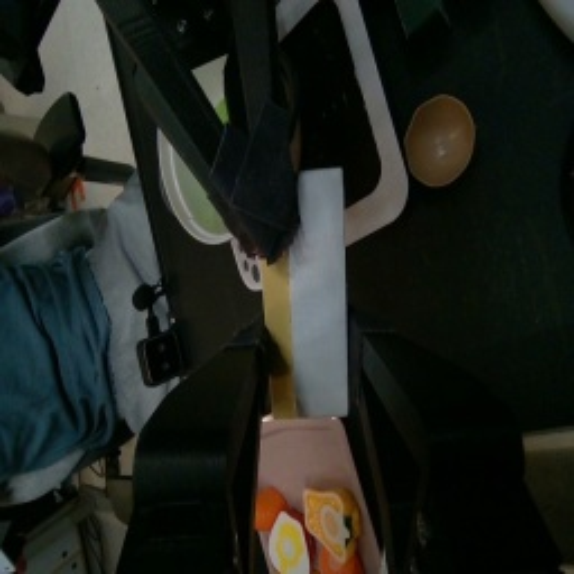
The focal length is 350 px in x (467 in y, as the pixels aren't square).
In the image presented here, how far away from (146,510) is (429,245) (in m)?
0.24

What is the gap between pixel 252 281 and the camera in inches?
13.03

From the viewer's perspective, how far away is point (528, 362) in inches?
9.28

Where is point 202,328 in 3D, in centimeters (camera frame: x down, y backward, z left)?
(3.4, -39.9, 9.5)

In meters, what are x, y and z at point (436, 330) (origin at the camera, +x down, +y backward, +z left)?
(0.024, -0.267, -0.114)

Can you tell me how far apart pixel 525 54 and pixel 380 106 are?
0.290 ft

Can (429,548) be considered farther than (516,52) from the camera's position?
No

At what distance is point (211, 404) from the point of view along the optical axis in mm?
83

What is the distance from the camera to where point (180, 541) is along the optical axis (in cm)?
6.6

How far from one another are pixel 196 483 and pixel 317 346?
0.216 feet

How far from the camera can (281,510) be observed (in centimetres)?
39.0

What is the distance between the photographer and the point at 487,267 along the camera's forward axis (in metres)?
0.24

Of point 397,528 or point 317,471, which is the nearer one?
point 397,528

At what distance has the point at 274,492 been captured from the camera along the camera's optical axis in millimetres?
398

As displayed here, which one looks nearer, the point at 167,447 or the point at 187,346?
the point at 167,447

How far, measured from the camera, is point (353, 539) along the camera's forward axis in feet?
1.10

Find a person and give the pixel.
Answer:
(45, 292)
